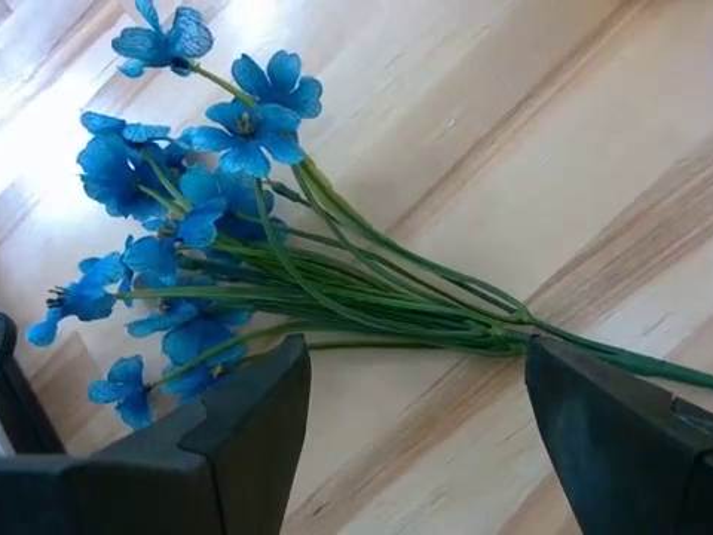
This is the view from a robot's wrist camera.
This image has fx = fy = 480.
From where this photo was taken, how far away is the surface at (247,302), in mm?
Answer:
187 mm
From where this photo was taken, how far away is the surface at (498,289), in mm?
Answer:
174 mm
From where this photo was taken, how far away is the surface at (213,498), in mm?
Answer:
59 mm
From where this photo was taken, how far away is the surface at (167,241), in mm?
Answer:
170 mm
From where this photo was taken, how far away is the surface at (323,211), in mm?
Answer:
173 mm
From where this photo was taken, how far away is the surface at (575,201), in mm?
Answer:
171 mm
